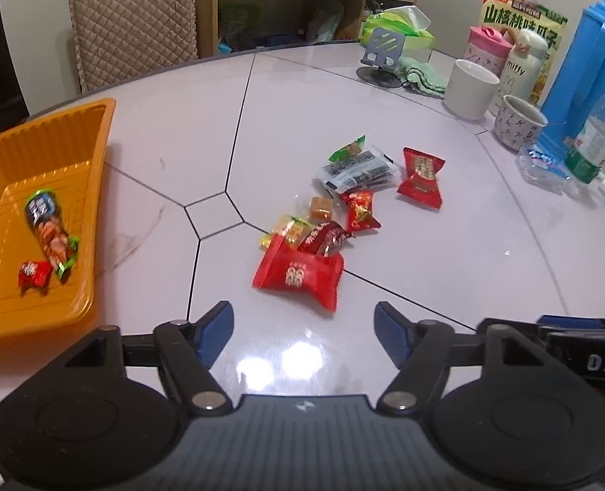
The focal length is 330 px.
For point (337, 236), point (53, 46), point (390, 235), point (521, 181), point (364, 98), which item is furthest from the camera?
point (53, 46)

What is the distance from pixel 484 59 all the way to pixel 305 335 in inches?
22.62

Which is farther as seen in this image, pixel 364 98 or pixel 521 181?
pixel 364 98

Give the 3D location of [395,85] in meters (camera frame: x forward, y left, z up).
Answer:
(0.516, -0.167, 0.285)

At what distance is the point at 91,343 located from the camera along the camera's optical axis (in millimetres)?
79

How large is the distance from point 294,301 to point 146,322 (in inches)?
4.78

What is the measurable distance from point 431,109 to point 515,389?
52.5cm

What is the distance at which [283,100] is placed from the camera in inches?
17.40

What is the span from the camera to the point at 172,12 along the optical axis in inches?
31.96

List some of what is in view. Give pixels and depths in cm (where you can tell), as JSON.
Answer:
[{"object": "small red candy", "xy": [34, 275], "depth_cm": 21.5}, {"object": "tissue pack", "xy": [400, 31]}, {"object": "quilted chair", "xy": [134, 22], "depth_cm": 76.9}, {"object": "white mug", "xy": [470, 87], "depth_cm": 42.8}, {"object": "clear black-printed pack", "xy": [357, 170]}, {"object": "long snack stick", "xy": [49, 227], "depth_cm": 23.2}]

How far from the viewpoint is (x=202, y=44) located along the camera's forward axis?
0.932 m

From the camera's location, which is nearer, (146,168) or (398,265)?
(398,265)

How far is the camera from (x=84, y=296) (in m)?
0.164

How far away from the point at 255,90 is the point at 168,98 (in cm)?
13.5

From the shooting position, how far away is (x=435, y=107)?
48.8 cm

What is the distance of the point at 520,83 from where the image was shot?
1.426 ft

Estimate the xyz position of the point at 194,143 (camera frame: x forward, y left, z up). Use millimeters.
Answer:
(364, 132, 123)

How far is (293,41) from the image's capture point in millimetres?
1204
